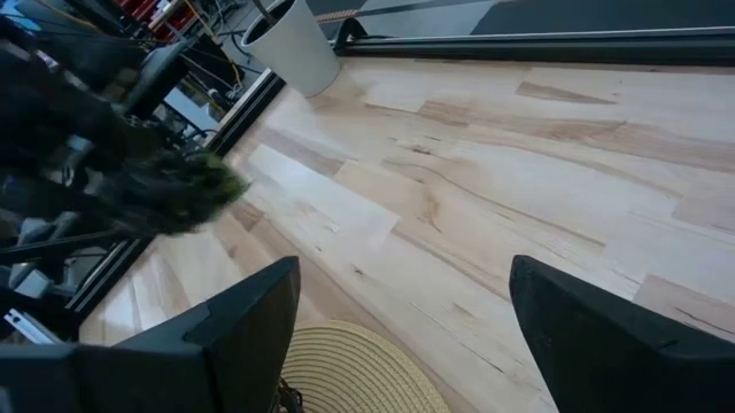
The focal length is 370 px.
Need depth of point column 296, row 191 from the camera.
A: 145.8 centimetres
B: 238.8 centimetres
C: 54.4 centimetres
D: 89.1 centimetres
C
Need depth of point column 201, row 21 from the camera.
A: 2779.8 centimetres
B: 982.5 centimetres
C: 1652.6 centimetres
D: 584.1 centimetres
D
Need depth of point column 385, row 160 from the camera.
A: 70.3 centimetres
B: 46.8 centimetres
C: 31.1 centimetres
B
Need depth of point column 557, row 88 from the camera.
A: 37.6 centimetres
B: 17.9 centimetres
A
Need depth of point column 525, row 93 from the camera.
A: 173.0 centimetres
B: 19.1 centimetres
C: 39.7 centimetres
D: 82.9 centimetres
C
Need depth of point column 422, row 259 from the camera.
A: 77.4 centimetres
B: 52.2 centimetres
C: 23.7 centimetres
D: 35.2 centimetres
D
